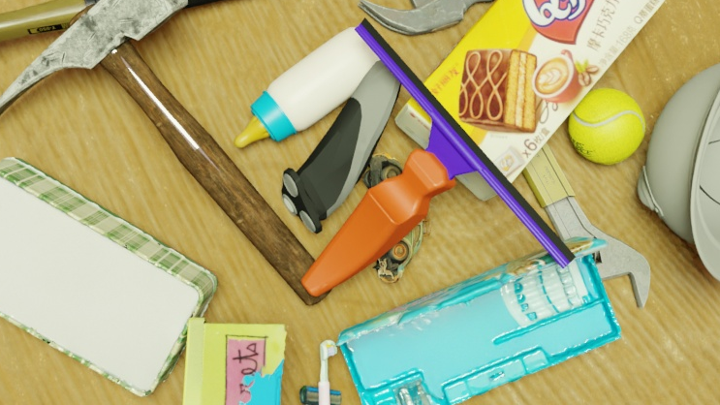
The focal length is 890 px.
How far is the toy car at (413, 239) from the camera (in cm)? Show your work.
Edge pixels: (382, 153), (396, 282)
True span across the line of sight: about 11.2 cm
Span in the image = sqrt((396 - 382)^2 + (282 - 153)^2) = 130 px
Depth = focal length * true span / span in the image = 890 * 11.2 / 130 = 76.7 cm
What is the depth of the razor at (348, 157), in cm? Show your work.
Edge pixels: (399, 84), (291, 213)
True span across the line of sight: about 14.2 cm
Span in the image = sqrt((399 - 291)^2 + (213 - 84)^2) = 168 px
Depth = focal length * true span / span in the image = 890 * 14.2 / 168 = 75.2 cm
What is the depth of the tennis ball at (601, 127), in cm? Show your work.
Edge pixels: (567, 126), (645, 126)
True span across the line of sight: about 6.8 cm
Span in the image = 645 - 567 = 78 px
Depth = focal length * true span / span in the image = 890 * 6.8 / 78 = 77.6 cm
